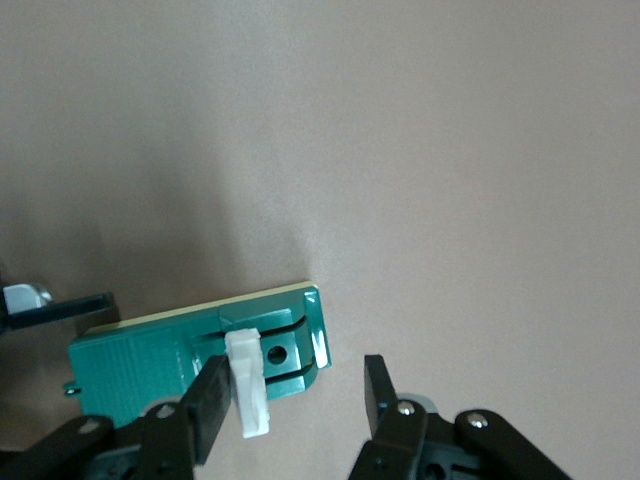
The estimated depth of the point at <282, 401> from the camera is 0.223 m.
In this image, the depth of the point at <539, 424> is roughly 0.264 m.
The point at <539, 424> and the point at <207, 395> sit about 0.243 m from each other.
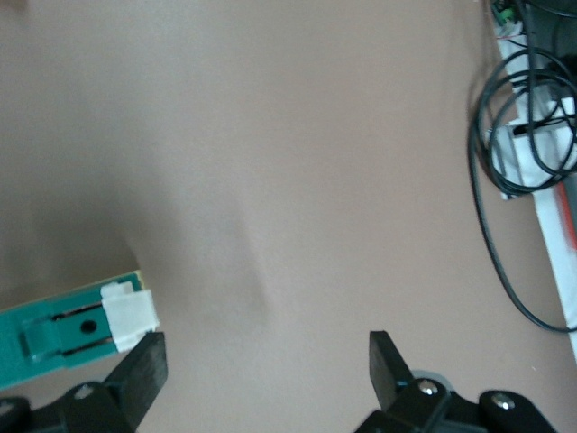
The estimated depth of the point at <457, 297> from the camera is 0.339 m.
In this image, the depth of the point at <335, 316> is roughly 0.299 m.
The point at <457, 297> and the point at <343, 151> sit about 0.181 m from each other.
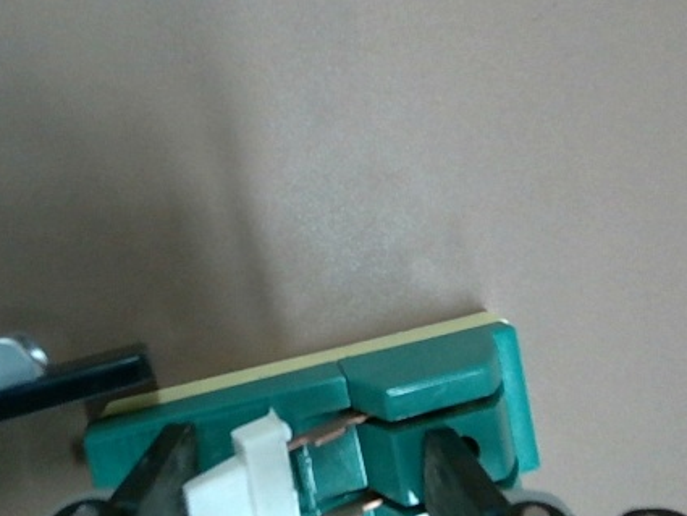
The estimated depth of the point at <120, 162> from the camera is 0.178 m.
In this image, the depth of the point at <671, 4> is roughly 0.201 m.
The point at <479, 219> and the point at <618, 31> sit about 0.078 m from each other.
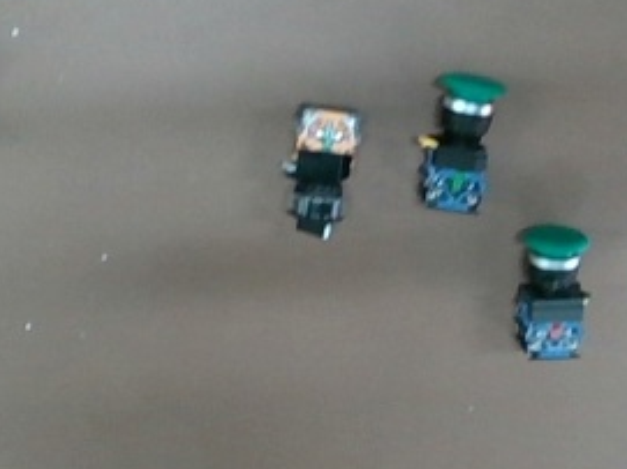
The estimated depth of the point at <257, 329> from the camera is 0.572 m.
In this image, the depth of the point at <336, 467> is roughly 0.605 m.
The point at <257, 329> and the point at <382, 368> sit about 0.085 m from each other.
